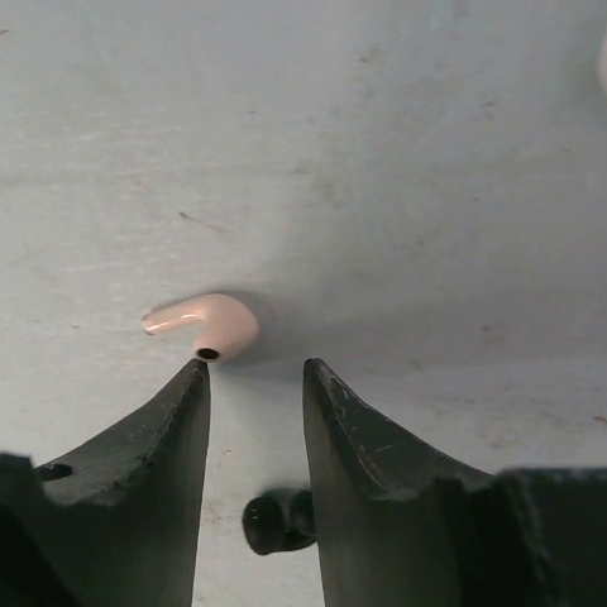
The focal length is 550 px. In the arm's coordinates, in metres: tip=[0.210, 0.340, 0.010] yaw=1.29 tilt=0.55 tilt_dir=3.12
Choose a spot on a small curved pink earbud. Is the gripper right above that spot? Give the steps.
Small curved pink earbud: at (226, 335)
Going straight down, the gripper lands at: (255, 363)
Error right in the image ≈ -0.007 m
Error up in the image ≈ 0.009 m
Image right, in the arm's axes = (cos(yaw), sin(yaw)) = (cos(1.29), sin(1.29)) = (0.277, 0.961)
Image up, in the arm's axes = (-sin(yaw), cos(yaw)) = (-0.961, 0.277)
Move = error right × image right + error up × image up = -0.007 × (0.277, 0.961) + 0.009 × (-0.961, 0.277) = (-0.011, -0.004) m
Goal = tip + move = (0.210, 0.340) + (-0.011, -0.004) = (0.199, 0.336) m
Length of the move = √((-0.011)² + (-0.004)²) = 0.012 m
Lined up (within 0.02 m)? 0.012 < 0.02, so yes
